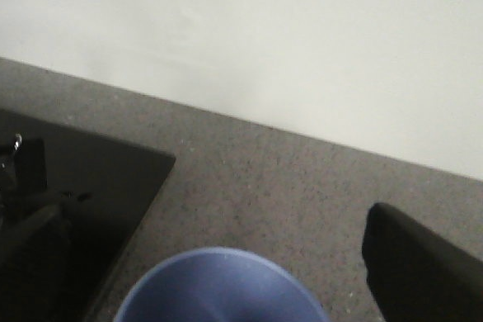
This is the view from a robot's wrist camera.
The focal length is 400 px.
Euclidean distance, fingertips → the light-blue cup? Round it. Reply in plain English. 0.09 metres.
